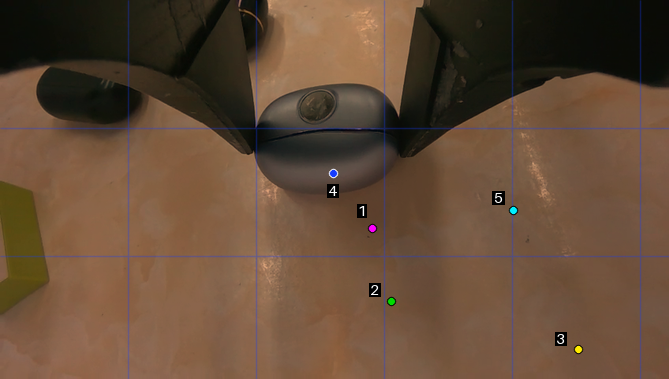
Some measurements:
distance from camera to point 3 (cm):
11.4
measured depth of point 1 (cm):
14.6
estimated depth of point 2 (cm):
13.3
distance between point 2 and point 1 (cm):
3.1
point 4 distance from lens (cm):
13.4
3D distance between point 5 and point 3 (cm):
5.1
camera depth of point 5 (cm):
13.4
